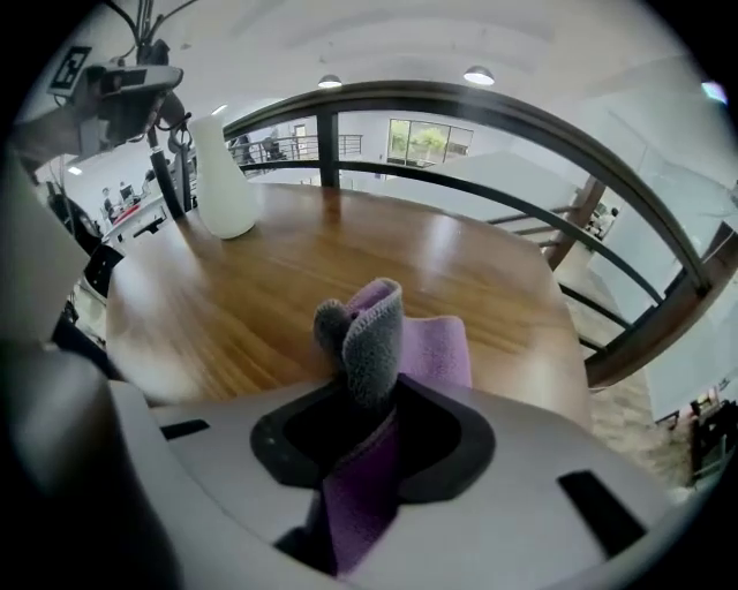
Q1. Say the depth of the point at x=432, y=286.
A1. 20.2 cm

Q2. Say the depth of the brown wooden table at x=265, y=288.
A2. 18.7 cm

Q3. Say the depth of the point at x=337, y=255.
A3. 23.5 cm

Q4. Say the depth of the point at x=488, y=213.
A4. 154.2 cm

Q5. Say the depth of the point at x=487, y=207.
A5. 151.4 cm

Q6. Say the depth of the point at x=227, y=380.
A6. 11.4 cm

